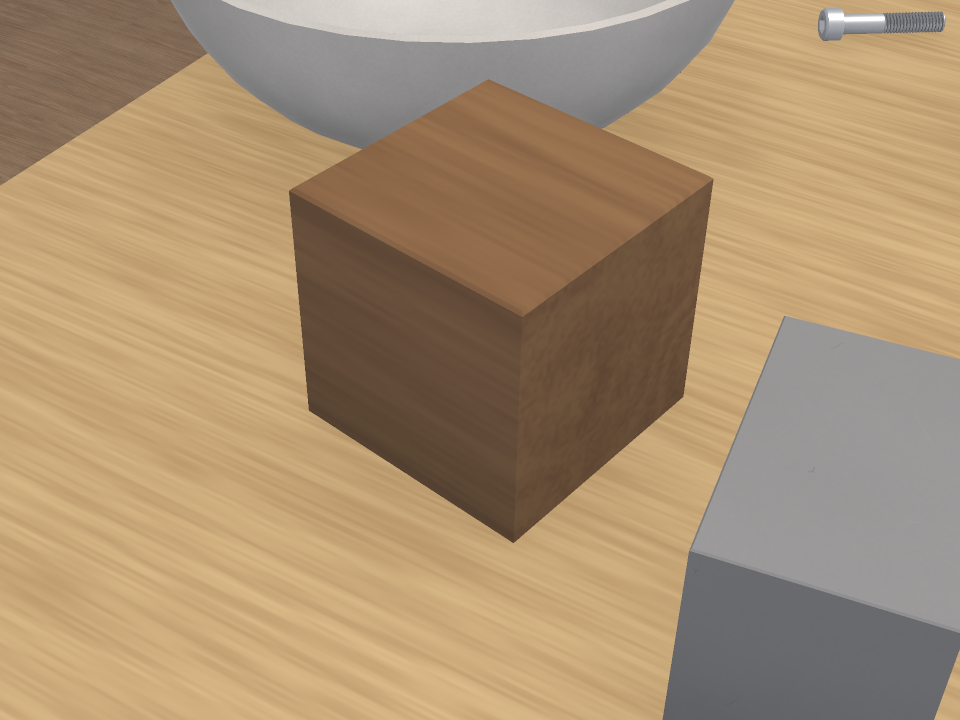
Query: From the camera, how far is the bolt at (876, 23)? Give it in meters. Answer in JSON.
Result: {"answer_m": 0.410}
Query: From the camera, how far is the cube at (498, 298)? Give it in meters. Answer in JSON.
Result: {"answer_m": 0.229}
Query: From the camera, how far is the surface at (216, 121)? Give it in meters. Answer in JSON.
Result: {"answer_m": 0.376}
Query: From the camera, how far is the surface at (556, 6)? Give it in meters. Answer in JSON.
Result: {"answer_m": 0.410}
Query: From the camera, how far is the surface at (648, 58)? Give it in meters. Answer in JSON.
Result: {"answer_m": 0.316}
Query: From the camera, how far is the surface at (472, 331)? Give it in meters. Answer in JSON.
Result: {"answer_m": 0.237}
